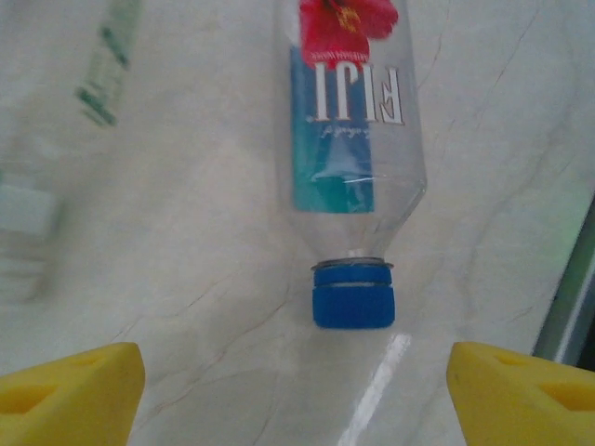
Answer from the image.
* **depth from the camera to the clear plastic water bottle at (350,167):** 13 centimeters.
